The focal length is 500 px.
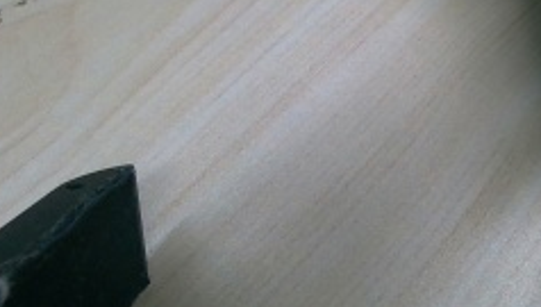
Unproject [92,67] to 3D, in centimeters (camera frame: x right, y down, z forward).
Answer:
(-4.2, -2.1, 12.5)

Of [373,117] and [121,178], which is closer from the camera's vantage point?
[121,178]

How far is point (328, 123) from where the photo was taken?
0.110 metres

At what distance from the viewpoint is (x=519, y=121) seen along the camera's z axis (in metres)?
0.105

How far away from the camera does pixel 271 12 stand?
127 mm

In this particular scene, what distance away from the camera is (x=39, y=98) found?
0.123 m

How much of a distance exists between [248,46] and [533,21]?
72mm

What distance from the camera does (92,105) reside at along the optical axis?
120 millimetres

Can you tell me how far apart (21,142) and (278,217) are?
0.061 m

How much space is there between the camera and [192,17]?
0.129 m

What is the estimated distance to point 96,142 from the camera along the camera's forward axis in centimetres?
11.5

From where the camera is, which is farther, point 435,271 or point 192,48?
point 192,48

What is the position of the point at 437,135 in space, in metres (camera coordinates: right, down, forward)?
(0.037, -0.004, 0.106)

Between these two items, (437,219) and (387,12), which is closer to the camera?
(437,219)

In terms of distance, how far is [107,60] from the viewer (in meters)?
0.126

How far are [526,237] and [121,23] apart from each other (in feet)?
0.355

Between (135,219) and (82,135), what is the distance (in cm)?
4.0

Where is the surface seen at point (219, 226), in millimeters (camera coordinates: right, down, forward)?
(-10, 15, 103)

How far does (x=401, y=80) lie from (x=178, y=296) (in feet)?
0.221

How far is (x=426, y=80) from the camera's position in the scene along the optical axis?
11.2 centimetres
